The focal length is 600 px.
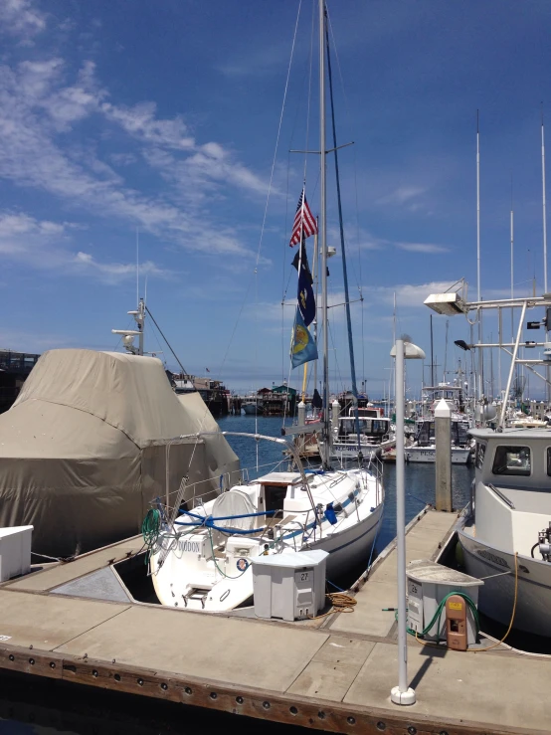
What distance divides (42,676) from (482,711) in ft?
17.8

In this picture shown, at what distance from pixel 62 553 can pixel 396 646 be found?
7.84 m

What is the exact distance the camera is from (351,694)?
642 cm

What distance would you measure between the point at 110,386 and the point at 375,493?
7.42 meters

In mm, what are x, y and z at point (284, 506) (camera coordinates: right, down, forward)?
(205, 3025, 13133)

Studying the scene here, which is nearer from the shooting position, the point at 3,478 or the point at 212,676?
the point at 212,676

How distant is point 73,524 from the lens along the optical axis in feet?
42.0

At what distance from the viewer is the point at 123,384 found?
48.4ft

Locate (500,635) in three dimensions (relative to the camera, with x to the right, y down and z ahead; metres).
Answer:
(3.77, 4.48, 10.12)

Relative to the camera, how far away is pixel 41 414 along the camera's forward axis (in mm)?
13820

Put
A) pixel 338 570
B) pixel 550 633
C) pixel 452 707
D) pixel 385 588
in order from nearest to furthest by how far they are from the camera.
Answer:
pixel 452 707 < pixel 550 633 < pixel 385 588 < pixel 338 570

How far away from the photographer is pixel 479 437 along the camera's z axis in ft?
37.4

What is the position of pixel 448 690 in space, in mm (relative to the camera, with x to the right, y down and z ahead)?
(1854, 3472, 6492)

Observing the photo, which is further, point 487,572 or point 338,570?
point 338,570

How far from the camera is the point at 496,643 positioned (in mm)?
7742

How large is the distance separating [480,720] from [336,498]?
7953 millimetres

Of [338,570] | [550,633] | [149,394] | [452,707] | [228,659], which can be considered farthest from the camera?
[149,394]

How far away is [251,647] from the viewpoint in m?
7.62

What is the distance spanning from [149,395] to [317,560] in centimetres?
796

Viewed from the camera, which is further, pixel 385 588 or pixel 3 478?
pixel 3 478

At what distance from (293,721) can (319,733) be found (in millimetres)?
819

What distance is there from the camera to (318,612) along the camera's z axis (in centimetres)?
901

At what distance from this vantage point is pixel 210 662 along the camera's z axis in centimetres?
717
